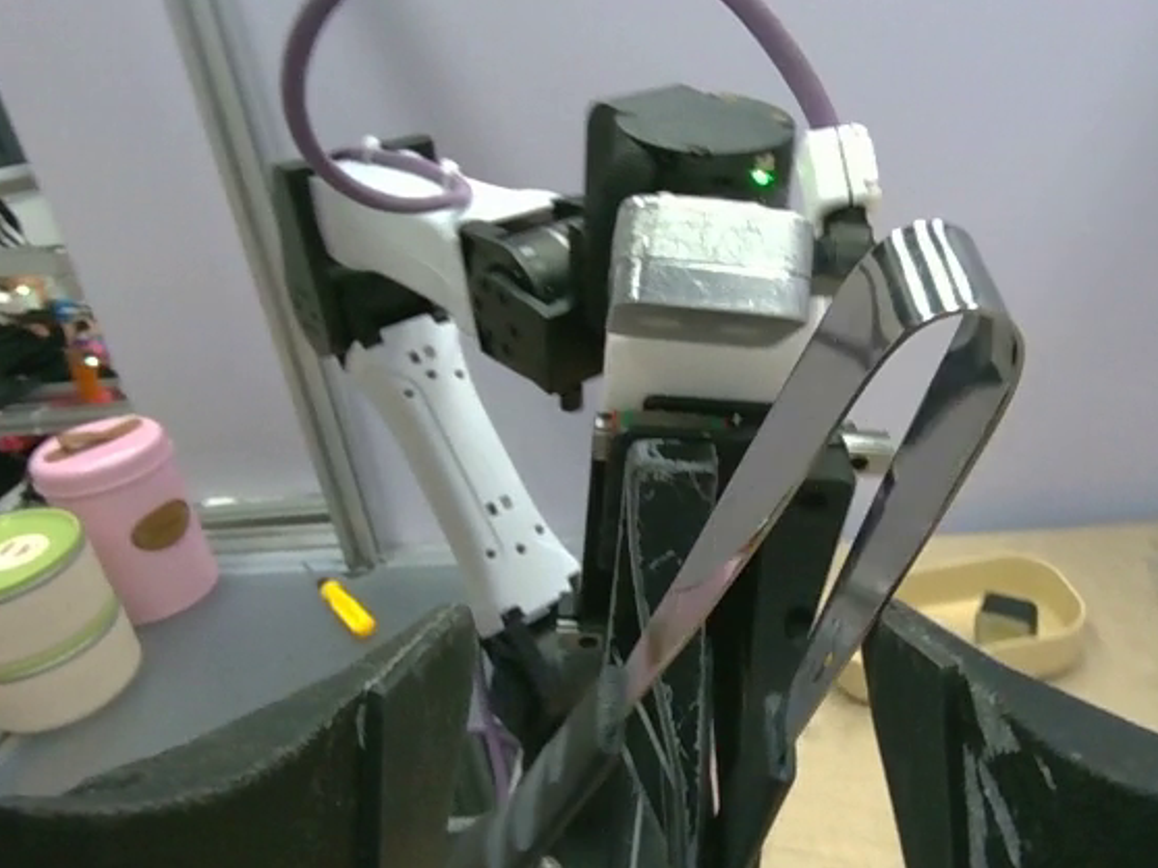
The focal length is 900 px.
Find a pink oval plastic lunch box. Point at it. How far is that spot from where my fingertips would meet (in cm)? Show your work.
Where the fingertips would meet: at (671, 592), depth ≈ 14.8 cm
Pink oval plastic lunch box: at (106, 476), depth ≈ 74.8 cm
Ahead = object depth − fingertip depth = 74.8 − 14.8 = 60.0 cm
Right of the fingertips ≈ -48.1 cm
Down from the fingertips ≈ 1.1 cm
Total distance = √(ahead² + right² + down²) = √(60.0² + (-48.1)² + 1.1²) = 76.9 cm
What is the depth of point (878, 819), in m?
0.095
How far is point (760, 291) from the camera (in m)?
0.188
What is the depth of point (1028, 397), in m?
0.783
